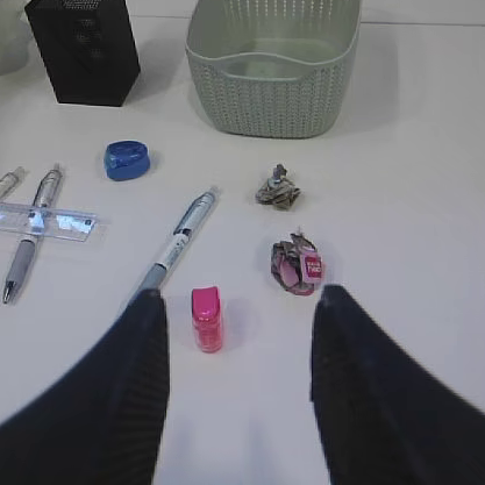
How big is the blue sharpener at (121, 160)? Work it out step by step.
Physical size ≈ 3.9 cm
Edges: (105, 160), (149, 160)
Size in the image = 149 − 105 = 44 px
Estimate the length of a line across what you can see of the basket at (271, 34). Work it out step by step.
Physical size ≈ 15.9 cm
Edges: (188, 29), (354, 53)
Size in the image = √((354 − 188)² + (53 − 29)²) = 168 px
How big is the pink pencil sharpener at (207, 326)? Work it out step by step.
Physical size ≈ 4.3 cm
Edges: (203, 289), (211, 351)
Size in the image = √((211 − 203)² + (351 − 289)²) = 63 px
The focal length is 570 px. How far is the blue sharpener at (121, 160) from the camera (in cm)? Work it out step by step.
Depth = focal length × physical size / size in the image = 570 × 3.9 / 44 = 50.5 cm
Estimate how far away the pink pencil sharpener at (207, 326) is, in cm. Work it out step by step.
Depth = focal length × physical size / size in the image = 570 × 4.3 / 63 = 38.9 cm
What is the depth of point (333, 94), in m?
0.508
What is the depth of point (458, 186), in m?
0.487
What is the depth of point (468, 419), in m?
0.072
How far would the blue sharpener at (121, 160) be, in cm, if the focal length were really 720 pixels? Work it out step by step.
Depth = focal length × physical size / size in the image = 720 × 3.9 / 44 = 63.8 cm
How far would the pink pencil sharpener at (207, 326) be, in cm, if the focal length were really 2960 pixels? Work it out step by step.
Depth = focal length × physical size / size in the image = 2960 × 4.3 / 63 = 202.0 cm
